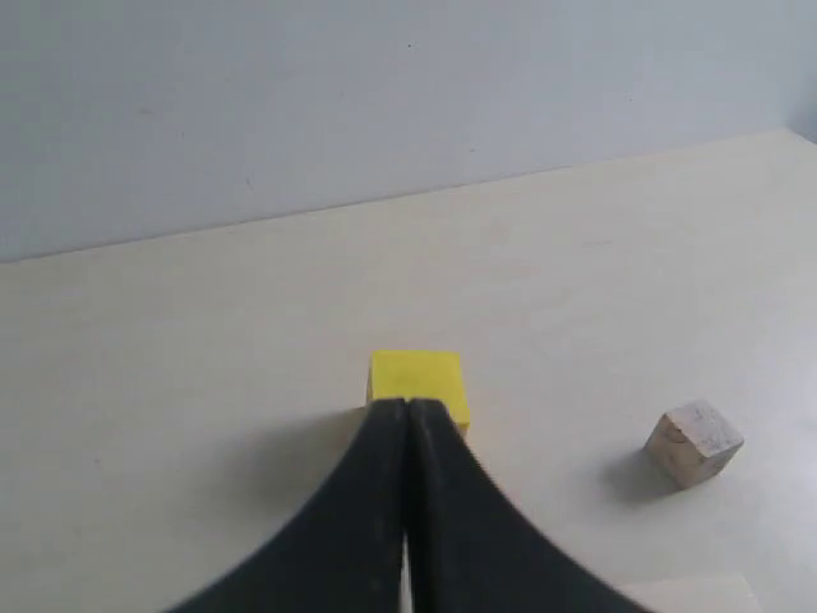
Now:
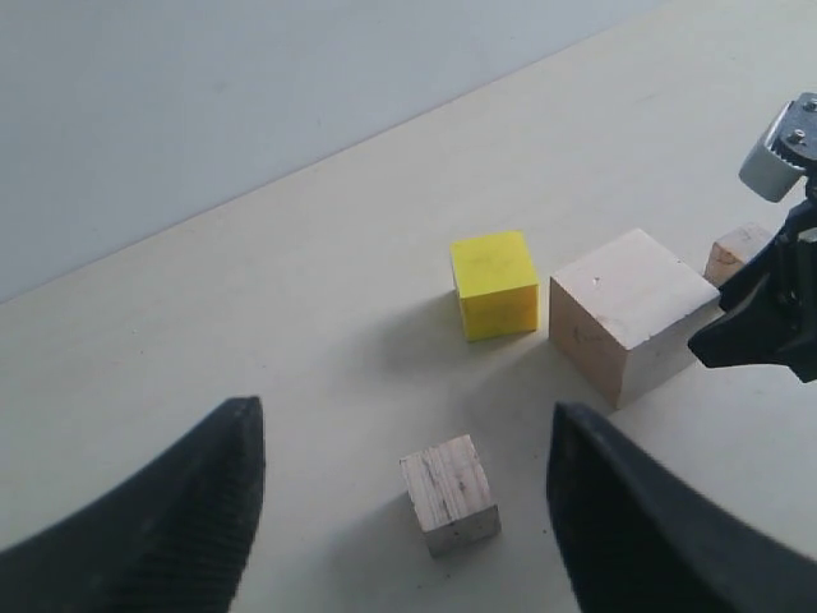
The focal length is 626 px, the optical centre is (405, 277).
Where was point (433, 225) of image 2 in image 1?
[351, 325]
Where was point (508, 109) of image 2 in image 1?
[454, 220]
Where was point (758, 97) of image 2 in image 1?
[702, 270]
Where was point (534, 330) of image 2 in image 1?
hidden
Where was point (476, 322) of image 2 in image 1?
hidden
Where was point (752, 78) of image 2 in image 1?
[696, 250]
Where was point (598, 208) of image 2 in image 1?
[536, 347]
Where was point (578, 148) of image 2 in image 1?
[522, 278]
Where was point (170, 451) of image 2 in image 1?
on the gripper
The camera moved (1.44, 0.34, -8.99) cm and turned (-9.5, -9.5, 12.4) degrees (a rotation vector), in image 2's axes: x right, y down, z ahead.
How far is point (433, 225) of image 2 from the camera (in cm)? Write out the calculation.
In image 1: (351, 325)
Lens distortion: small
With the camera's turn undone = (351, 325) rotated by (9.5, 9.5, -12.4) degrees = (455, 221)
Parallax in x = 455 − 433 = 22 px
Pixels from centre = 455 − 405 = 50 px
Depth = (focal length × move right − pixels from centre × move ahead) ÷ parallax = (626 × 1.44 − 50 × (-8.99)) ÷ 22 = (901.44 − (-449.5)) ÷ 22 = 1350.94 ÷ 22 = 61.4 cm
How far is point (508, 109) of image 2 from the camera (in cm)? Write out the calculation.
In image 1: (454, 220)
Lens distortion: small
With the camera's turn undone = (454, 220) rotated by (9.5, 9.5, -12.4) degrees = (537, 89)
Parallax in x = 537 − 508 = 29 px
Pixels from centre = 537 − 405 = 132 px
Depth = (focal length × move right − pixels from centre × move ahead) ÷ parallax = (626 × 1.44 − 132 × (-8.99)) ÷ 29 = (901.44 − (-1186.68)) ÷ 29 = 2088.12 ÷ 29 = 72.0 cm
